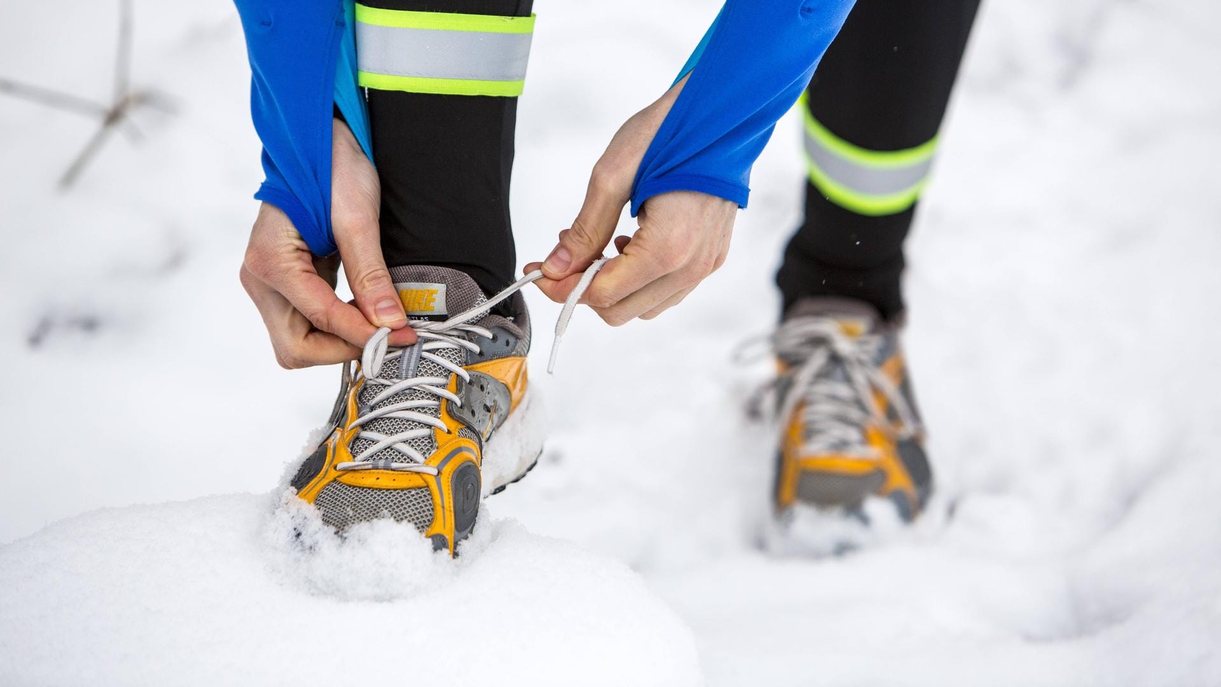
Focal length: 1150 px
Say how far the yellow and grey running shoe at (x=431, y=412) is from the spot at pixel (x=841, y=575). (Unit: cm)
Approximately 32.9 centimetres
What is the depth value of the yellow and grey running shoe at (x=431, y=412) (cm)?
Approximately 64.8 centimetres
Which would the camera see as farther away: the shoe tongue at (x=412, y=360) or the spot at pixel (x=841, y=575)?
The spot at pixel (x=841, y=575)
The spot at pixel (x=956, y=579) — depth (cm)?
Approximately 79.0 centimetres
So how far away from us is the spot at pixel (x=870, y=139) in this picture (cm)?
Approximately 85.5 centimetres
